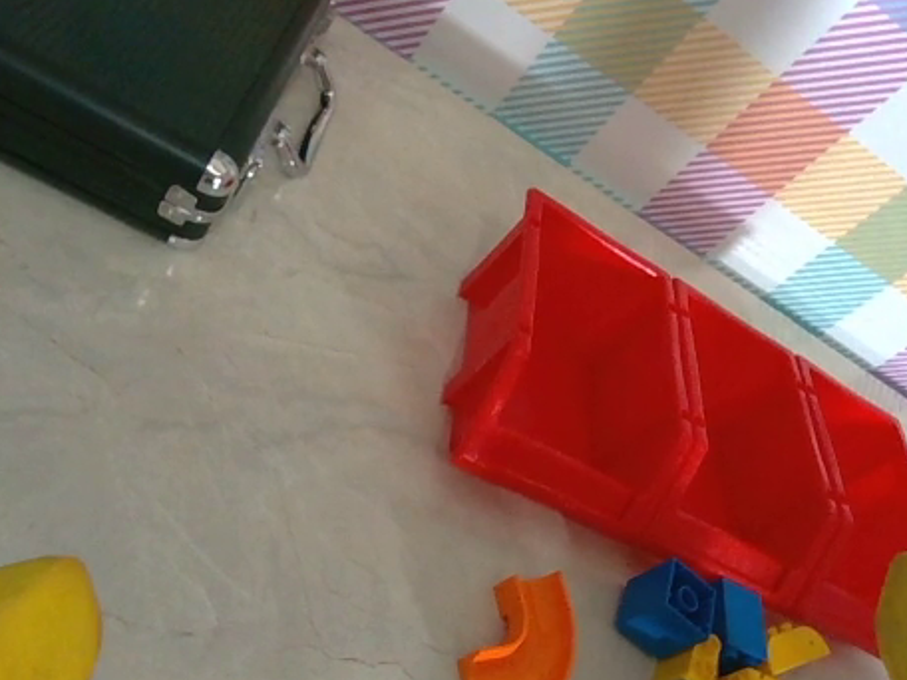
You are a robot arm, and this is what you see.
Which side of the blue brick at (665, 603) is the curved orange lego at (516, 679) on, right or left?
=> left
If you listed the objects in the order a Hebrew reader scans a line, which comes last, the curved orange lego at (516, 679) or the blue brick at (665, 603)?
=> the curved orange lego
